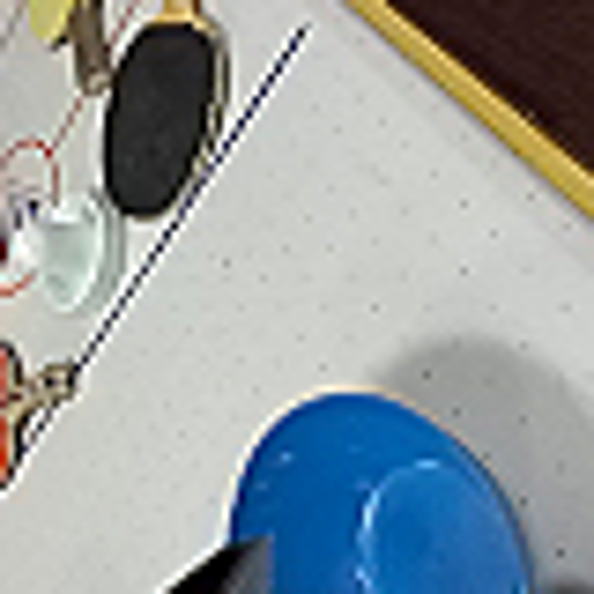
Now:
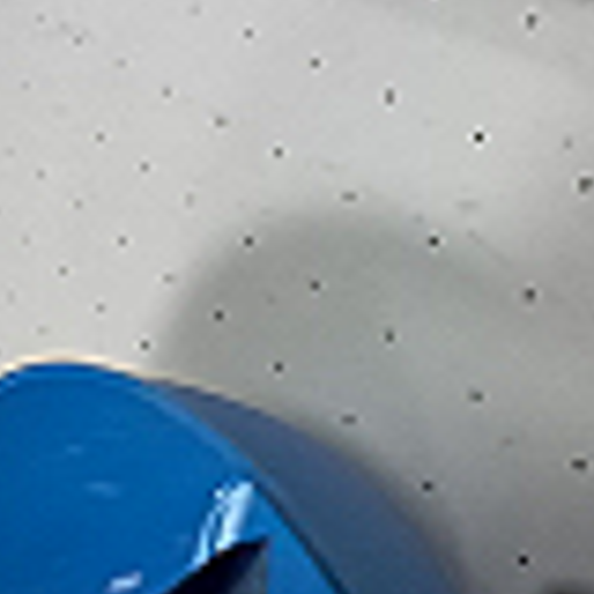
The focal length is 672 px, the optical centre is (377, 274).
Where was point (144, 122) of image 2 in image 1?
[411, 248]
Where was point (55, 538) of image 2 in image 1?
[317, 465]
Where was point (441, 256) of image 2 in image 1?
[565, 393]
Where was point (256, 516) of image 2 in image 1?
[418, 487]
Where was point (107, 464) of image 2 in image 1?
[359, 437]
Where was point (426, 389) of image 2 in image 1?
[536, 455]
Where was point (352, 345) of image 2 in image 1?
[502, 418]
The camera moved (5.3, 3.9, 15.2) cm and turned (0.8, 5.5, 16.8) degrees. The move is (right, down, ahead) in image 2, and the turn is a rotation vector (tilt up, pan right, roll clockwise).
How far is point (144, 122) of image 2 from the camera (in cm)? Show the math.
In image 1: (411, 248)
Lens distortion: small
Corrected for the turn = (411, 248) rotated by (-0.8, -5.5, -16.8) degrees = (340, 258)
Parallax in x = 340 - 144 = 196 px
Pixels from centre = 340 - 377 = -37 px
Depth = (focal length * move right - pixels from centre * move ahead) / parallax = (672 * 5.3 - (-37) * 15.2) / 196 = (3561.6 - (-562.4)) / 196 = 4124 / 196 = 21.0 cm
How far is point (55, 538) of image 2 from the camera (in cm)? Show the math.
In image 1: (317, 465)
Lens distortion: small
Corrected for the turn = (317, 465) rotated by (-0.8, -5.5, -16.8) degrees = (312, 496)
Parallax in x = 312 - 55 = 257 px
Pixels from centre = 312 - 377 = -65 px
Depth = (focal length * move right - pixels from centre * move ahead) / parallax = (672 * 5.3 - (-65) * 15.2) / 257 = (3561.6 - (-988)) / 257 = 4549.6 / 257 = 17.7 cm
